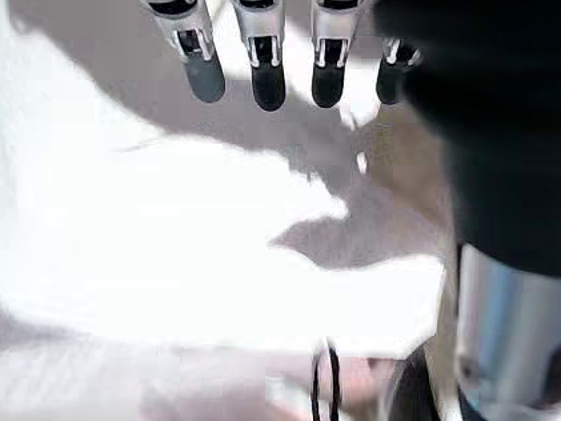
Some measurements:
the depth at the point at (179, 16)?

13.7 cm

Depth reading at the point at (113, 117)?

43.9 cm

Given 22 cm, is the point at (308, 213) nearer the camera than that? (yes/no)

no

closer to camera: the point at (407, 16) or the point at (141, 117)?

the point at (407, 16)

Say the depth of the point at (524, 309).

10.6 cm

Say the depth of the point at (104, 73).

42.0 cm

